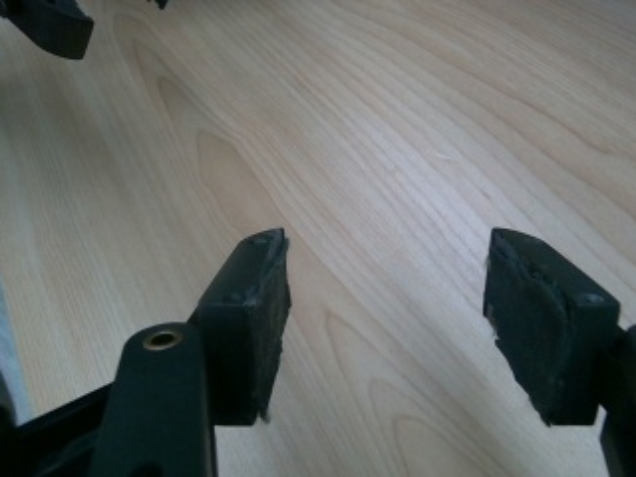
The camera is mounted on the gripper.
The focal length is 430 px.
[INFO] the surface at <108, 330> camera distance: 20.1 cm
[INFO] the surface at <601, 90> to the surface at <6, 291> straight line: 29.9 cm
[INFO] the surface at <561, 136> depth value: 17.3 cm
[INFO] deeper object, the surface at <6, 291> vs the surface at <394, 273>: The surface at <6, 291>
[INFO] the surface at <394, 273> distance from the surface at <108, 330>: 13.1 cm
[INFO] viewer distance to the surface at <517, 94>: 18.8 cm
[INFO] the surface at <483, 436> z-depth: 13.7 cm
